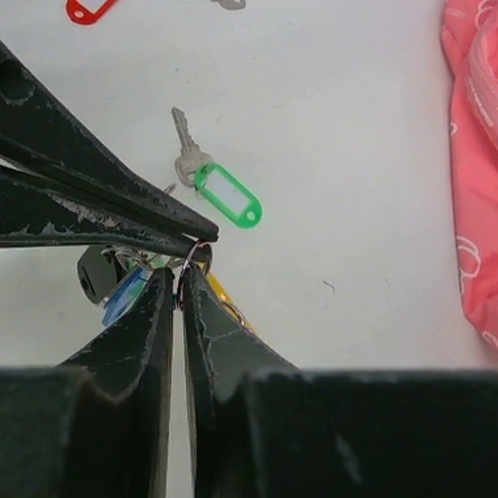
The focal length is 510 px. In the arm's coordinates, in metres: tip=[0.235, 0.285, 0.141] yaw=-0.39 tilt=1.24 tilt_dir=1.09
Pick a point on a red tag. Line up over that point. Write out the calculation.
Red tag: at (93, 0)
Where the gripper would land: (116, 331)
Error right in the picture ~ -0.023 m
Error up in the picture ~ 0.207 m
Picture right, in the arm's axes = (cos(yaw), sin(yaw)) = (cos(-0.39), sin(-0.39)) = (0.925, -0.380)
Picture up, in the arm's axes = (-sin(yaw), cos(yaw)) = (0.380, 0.925)
Move = error right * picture right + error up * picture up = -0.023 * (0.925, -0.380) + 0.207 * (0.380, 0.925) = (0.057, 0.200) m
Target = tip + move = (0.235, 0.285) + (0.057, 0.200) = (0.292, 0.485) m
Length of the move = sqrt(0.057**2 + 0.200**2) = 0.208 m
Lined up before the move (within 0.02 m)? 0.208 >= 0.02, so no
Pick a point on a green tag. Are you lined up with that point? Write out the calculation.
Green tag: at (218, 185)
Where the gripper would land: (116, 331)
Error right in the picture ~ 0.058 m
Error up in the picture ~ 0.088 m
Picture right, in the arm's axes = (cos(yaw), sin(yaw)) = (cos(-0.39), sin(-0.39)) = (0.925, -0.380)
Picture up, in the arm's axes = (-sin(yaw), cos(yaw)) = (0.380, 0.925)
Move = error right * picture right + error up * picture up = 0.058 * (0.925, -0.380) + 0.088 * (0.380, 0.925) = (0.087, 0.059) m
Target = tip + move = (0.235, 0.285) + (0.087, 0.059) = (0.322, 0.344) m
Length of the move = sqrt(0.087**2 + 0.059**2) = 0.105 m
Lined up (within 0.02 m)? 0.105 >= 0.02, so no
